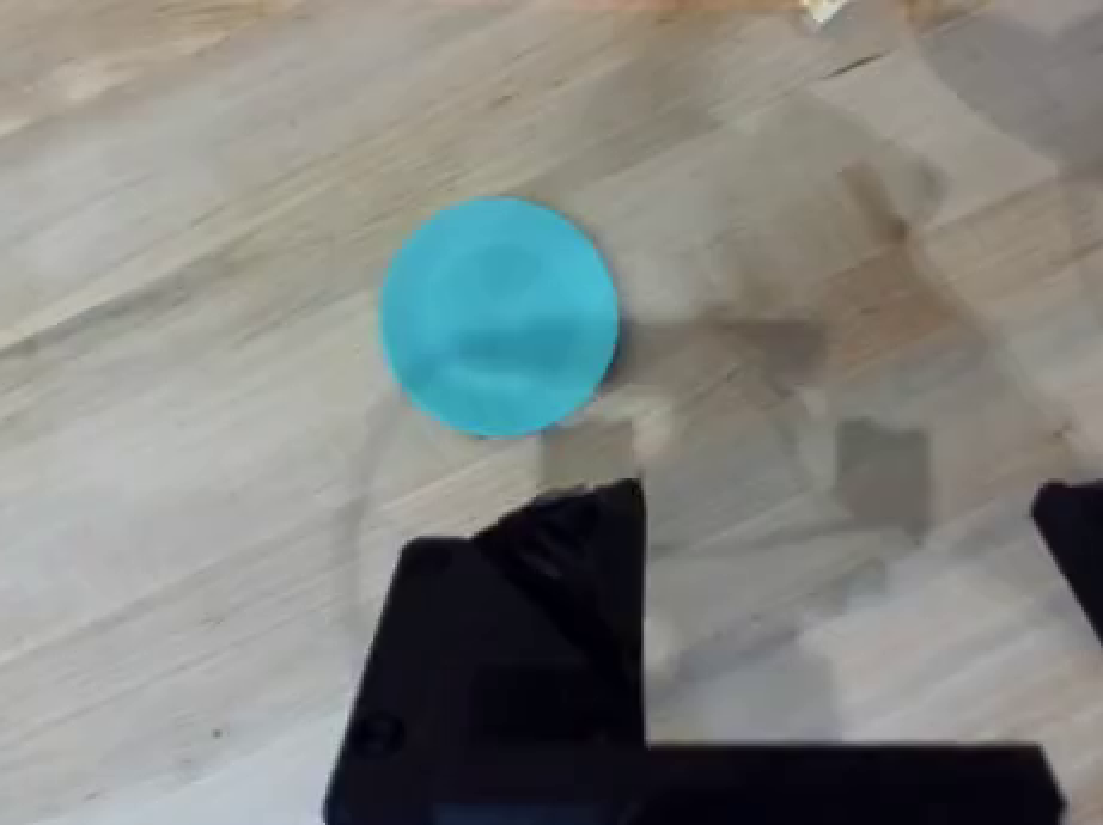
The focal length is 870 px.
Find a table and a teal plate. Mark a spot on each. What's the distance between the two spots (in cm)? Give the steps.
Table: at (173, 192), depth ≈ 42.1 cm
Teal plate: at (498, 314), depth ≈ 42.3 cm
Difference across the image ≈ 16.7 cm
Depth difference = 42.3 - 42.1 = 0.2 cm
Total distance = sqrt(difference across the image^2 + depth difference^2) = sqrt(16.7^2 + 0.2^2) = 16.7 cm
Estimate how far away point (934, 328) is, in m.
0.436
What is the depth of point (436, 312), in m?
0.421
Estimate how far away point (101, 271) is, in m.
0.420
